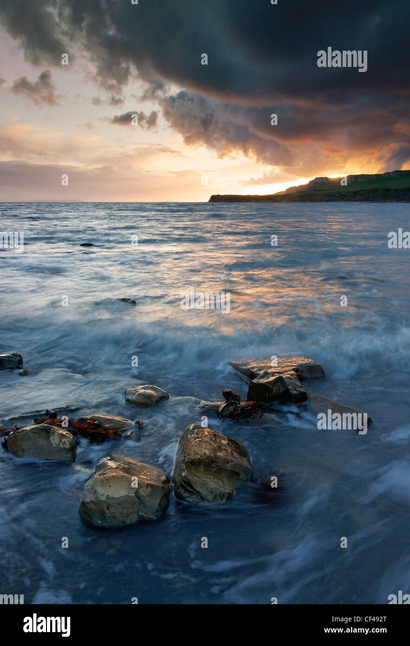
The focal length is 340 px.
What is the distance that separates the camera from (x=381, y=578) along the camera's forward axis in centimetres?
266

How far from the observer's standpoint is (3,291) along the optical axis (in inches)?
438

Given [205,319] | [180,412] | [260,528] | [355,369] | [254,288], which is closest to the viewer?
[260,528]

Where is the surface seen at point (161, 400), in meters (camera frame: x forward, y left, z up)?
(5.04, 0.64, -1.15)

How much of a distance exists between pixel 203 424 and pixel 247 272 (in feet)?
33.9

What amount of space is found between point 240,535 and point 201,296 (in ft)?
26.3

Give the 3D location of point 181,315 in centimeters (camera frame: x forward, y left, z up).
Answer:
(870, 60, 18)

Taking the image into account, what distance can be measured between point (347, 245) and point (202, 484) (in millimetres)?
18955

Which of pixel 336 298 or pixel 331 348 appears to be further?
pixel 336 298

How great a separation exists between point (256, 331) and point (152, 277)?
6.89 metres

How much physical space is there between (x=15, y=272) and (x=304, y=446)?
13.9 m

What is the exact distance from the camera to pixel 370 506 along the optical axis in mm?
3312

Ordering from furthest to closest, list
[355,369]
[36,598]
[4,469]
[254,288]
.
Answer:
[254,288], [355,369], [4,469], [36,598]

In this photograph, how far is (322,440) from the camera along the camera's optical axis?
416 centimetres

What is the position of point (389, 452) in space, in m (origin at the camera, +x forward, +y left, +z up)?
(3.95, -2.13, -1.50)

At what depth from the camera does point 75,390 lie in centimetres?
542

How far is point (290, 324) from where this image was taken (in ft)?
25.8

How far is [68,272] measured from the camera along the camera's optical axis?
46.9ft

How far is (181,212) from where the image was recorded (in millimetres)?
71875

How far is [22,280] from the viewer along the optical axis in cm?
1274

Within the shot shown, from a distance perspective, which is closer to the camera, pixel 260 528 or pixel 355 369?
pixel 260 528

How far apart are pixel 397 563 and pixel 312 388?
277cm

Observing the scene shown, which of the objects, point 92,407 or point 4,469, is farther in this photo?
point 92,407
